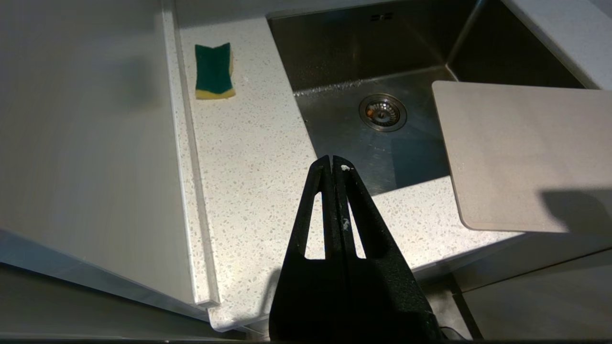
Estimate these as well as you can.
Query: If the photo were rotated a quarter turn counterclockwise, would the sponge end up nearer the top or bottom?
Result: bottom
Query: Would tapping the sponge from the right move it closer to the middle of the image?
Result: no
